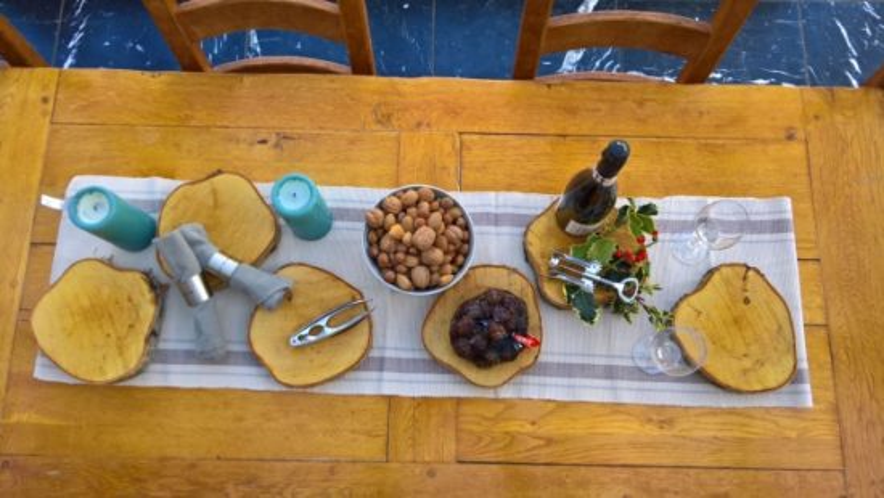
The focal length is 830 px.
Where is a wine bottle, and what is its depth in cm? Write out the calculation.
Pixel: (592, 193)
Edge pixels: (568, 233), (624, 142)
Apparent span = √((624 − 568)² + (233 − 142)²) = 107 px
Actual span ≈ 18.0 cm
Depth = focal length × actual span ÷ apparent span = 830 × 18.0 ÷ 107 = 139.6 cm
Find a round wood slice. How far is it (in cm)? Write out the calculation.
Pixel: (97, 322)
Edge pixels: (42, 351), (155, 293)
Apparent span = √((155 − 42)² + (351 − 293)²) = 127 px
Actual span ≈ 21.3 cm
Depth = focal length × actual span ÷ apparent span = 830 × 21.3 ÷ 127 = 139.2 cm
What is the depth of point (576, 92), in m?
1.56
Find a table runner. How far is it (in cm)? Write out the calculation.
Pixel: (401, 318)
Edge pixels: (53, 280), (799, 318)
Apparent span = √((799 − 53)² + (318 − 280)²) = 747 px
Actual span ≈ 129.6 cm
Depth = focal length × actual span ÷ apparent span = 830 × 129.6 ÷ 747 = 144.0 cm
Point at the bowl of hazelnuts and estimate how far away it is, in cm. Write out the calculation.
Pixel: (418, 240)
Edge pixels: (380, 201), (460, 278)
Apparent span = √((460 − 380)² + (278 − 201)²) = 111 px
Actual span ≈ 18.3 cm
Depth = focal length × actual span ÷ apparent span = 830 × 18.3 ÷ 111 = 136.8 cm
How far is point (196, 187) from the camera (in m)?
1.47
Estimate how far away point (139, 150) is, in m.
1.53
